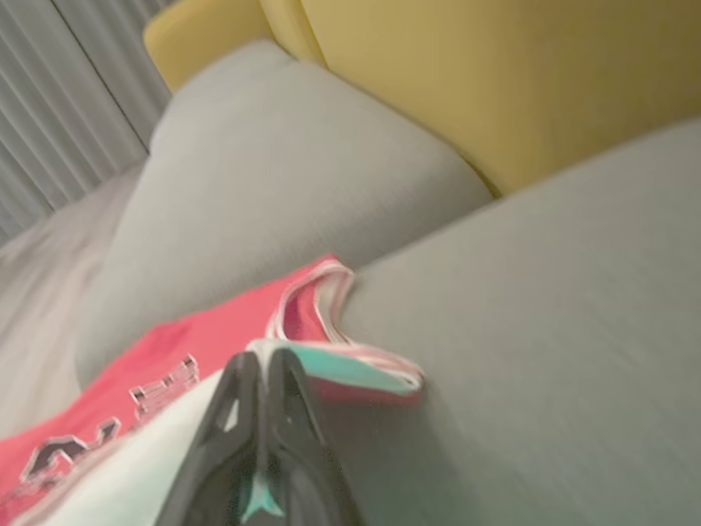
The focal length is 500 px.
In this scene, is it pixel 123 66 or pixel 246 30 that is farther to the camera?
pixel 123 66

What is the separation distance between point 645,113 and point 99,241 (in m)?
2.340

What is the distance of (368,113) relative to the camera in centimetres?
80.2

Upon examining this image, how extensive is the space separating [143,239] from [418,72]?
0.451 metres

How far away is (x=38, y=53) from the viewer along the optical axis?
10.364 feet

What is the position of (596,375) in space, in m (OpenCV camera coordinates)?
(0.108, 0.051, 0.236)

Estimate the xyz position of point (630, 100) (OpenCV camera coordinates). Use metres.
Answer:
(0.243, -0.140, 0.502)

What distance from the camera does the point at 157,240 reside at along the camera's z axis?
689 mm

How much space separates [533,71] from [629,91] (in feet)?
0.277

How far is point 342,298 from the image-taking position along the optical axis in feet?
1.194

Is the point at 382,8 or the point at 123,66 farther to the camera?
the point at 123,66

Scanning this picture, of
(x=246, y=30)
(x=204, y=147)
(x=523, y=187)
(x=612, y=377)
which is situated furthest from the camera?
(x=246, y=30)

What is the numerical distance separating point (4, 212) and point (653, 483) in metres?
4.349

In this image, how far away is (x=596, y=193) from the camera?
0.367 meters

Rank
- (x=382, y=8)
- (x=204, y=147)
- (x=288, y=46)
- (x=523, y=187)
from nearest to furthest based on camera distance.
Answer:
1. (x=523, y=187)
2. (x=382, y=8)
3. (x=204, y=147)
4. (x=288, y=46)

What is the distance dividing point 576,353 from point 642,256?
3.10 inches

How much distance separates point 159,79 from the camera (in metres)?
3.452

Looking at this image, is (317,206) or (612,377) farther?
(317,206)

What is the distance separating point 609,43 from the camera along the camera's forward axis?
47.6 cm

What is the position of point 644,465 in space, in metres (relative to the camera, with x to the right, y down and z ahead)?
(0.109, 0.076, 0.196)

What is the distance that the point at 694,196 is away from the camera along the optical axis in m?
0.326

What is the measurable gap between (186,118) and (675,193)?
1450mm

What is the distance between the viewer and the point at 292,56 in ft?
5.977
